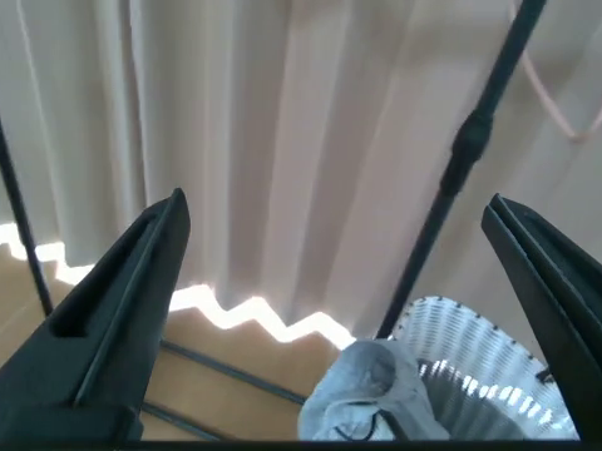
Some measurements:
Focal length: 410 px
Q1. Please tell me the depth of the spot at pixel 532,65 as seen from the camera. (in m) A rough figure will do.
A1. approximately 0.63 m

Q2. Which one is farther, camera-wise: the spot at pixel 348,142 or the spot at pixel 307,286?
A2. the spot at pixel 307,286

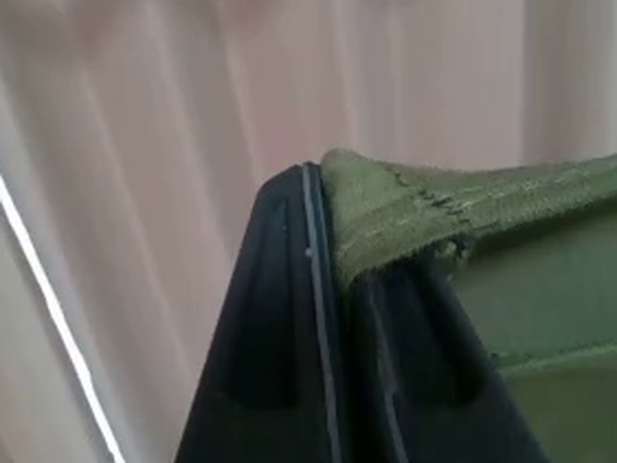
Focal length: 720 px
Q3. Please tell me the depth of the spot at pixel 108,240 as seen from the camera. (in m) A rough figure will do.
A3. approximately 0.80 m

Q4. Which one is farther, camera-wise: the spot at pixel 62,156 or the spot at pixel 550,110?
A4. the spot at pixel 550,110

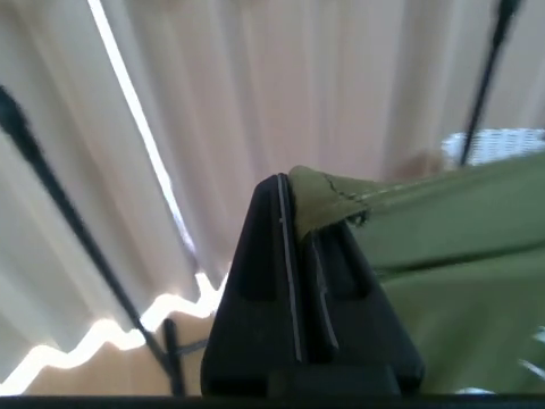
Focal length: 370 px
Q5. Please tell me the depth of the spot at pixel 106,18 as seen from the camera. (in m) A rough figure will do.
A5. approximately 0.65 m

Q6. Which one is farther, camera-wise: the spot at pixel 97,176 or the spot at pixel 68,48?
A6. the spot at pixel 97,176

